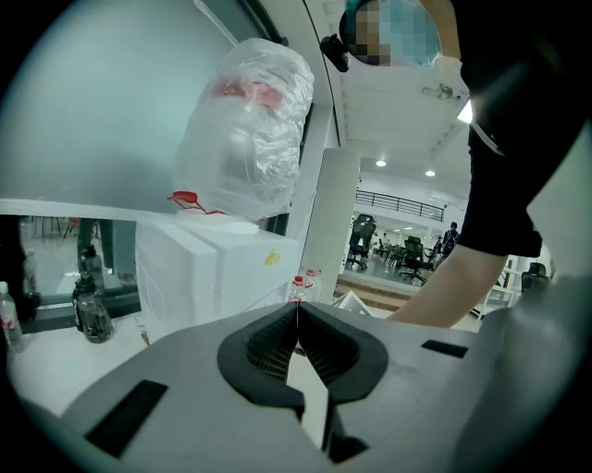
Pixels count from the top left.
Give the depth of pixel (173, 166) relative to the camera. That's 0.21 m.
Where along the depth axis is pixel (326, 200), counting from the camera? The camera is 1.52 m from pixel (326, 200).
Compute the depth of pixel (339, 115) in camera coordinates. Its depth is about 1.85 m.
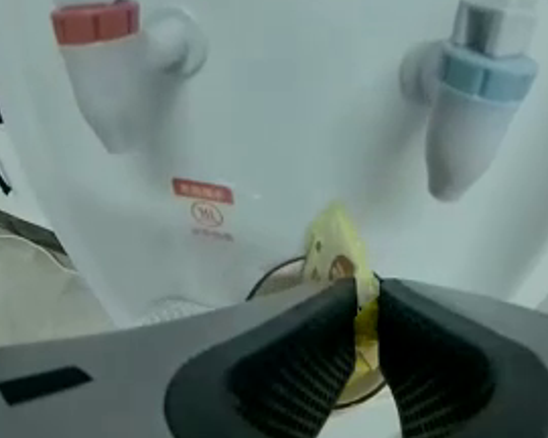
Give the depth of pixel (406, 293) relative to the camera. That's 0.10 m.
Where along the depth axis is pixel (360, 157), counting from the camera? The camera is 0.12 m from pixel (360, 157).
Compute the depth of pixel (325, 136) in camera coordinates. Its depth is about 0.12 m.
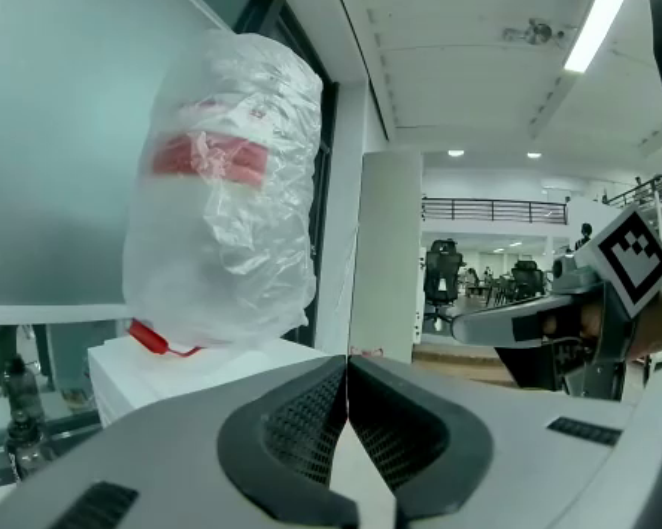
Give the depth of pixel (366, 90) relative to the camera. That's 1.65 m.
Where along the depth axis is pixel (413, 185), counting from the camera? The camera is 1.47 m from pixel (413, 185).
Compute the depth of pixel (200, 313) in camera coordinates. Its depth is about 0.25 m.
